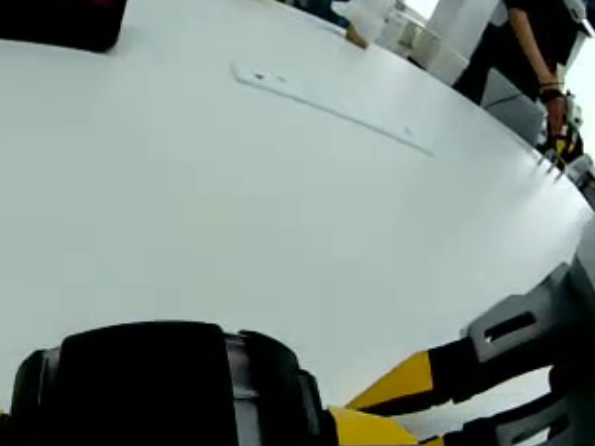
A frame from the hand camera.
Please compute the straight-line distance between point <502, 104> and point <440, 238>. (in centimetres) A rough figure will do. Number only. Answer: 130
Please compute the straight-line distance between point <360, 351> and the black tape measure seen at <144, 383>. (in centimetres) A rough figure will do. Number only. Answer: 18
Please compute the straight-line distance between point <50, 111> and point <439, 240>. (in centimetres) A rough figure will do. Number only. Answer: 36
